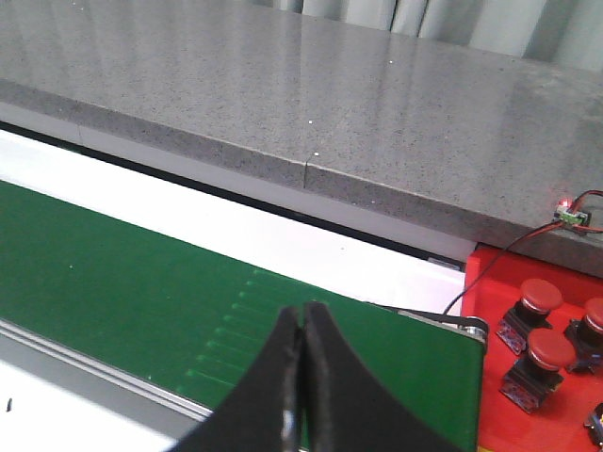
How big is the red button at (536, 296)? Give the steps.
Real span ≈ 3.6 cm
Opposite edges: (522, 296), (561, 296)
Apparent span = 561 - 522 = 39 px
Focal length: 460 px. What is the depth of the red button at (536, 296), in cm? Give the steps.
Distance = focal length · real span / apparent span = 460 · 3.6 / 39 = 42.5 cm
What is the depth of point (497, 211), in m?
0.516
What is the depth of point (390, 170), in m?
0.567
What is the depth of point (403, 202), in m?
0.542
